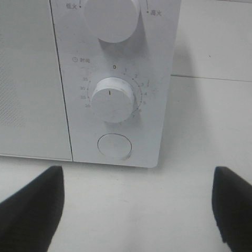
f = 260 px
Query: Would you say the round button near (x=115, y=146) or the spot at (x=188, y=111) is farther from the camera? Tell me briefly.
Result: I'd go with the spot at (x=188, y=111).
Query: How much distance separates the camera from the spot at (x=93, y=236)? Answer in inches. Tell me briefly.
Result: It's about 9.9 in away.
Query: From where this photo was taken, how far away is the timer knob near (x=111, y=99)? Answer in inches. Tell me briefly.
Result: 8.5 in from the camera.
